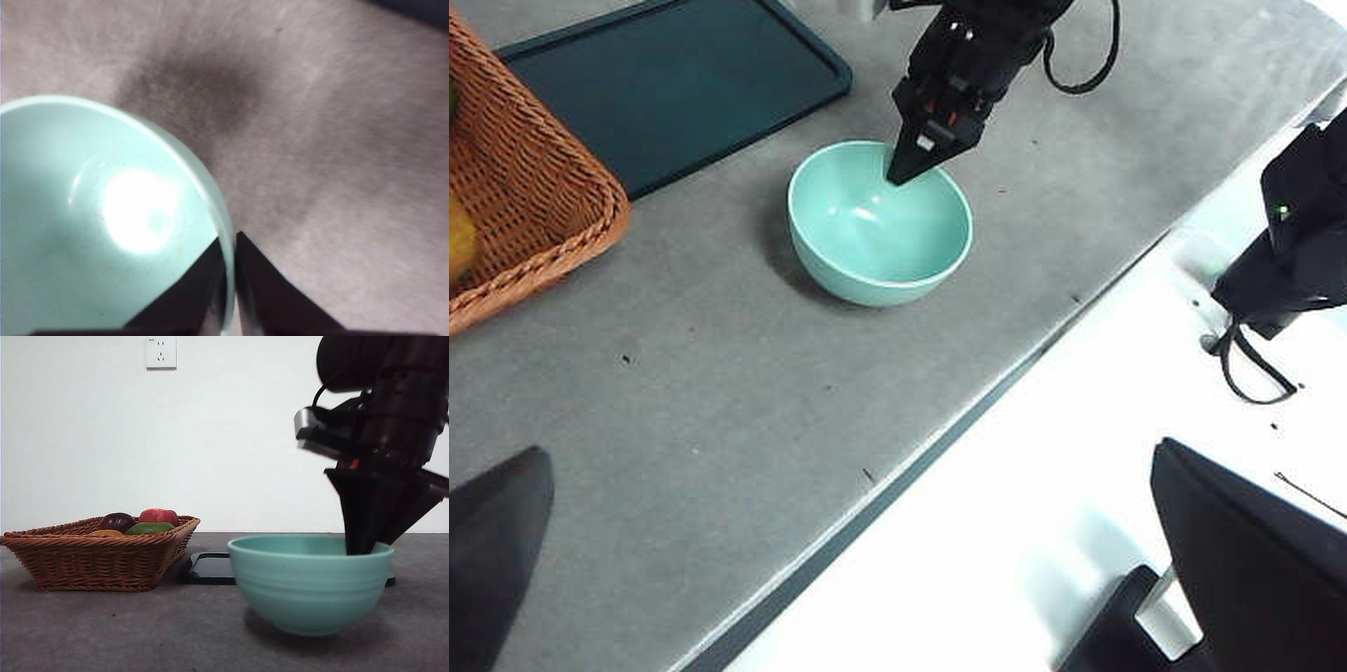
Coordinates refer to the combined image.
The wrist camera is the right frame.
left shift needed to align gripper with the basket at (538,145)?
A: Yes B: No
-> A
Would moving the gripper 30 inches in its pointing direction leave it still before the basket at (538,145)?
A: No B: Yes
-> A
